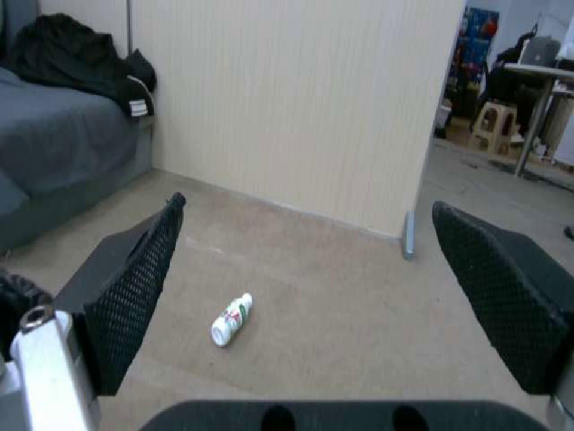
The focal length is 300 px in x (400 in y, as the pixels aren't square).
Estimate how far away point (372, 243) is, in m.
1.236
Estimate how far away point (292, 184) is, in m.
1.330
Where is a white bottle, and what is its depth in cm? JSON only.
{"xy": [232, 319], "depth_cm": 70.8}
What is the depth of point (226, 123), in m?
1.306
